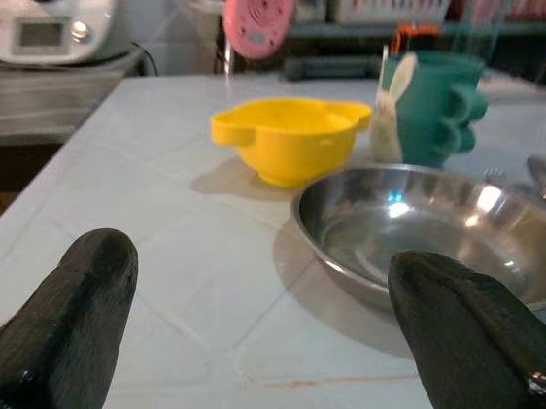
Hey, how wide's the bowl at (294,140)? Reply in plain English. About 109 millimetres.
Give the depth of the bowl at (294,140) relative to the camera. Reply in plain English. Its depth is about 290 millimetres.
